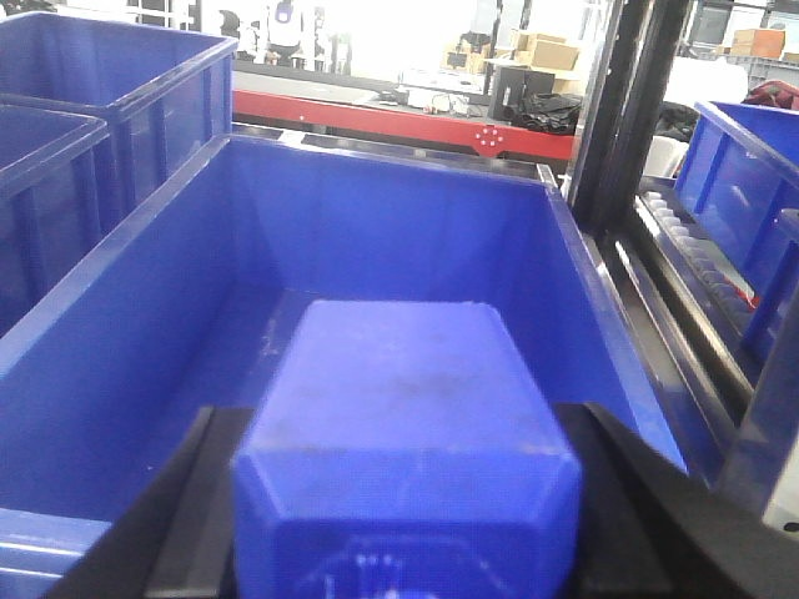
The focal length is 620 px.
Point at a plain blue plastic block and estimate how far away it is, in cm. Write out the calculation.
Location: (406, 462)
Edge pixels: (240, 449), (569, 449)
Size in pixels = 569 − 240 = 329 px
Actual size ≈ 3.7 cm
Distance = focal length × actual size / size in pixels = 620 × 3.7 / 329 = 7.0 cm
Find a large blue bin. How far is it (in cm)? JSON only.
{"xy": [172, 321], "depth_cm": 52.3}
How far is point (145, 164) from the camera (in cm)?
75.6
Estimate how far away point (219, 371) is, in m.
0.576
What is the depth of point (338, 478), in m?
0.066
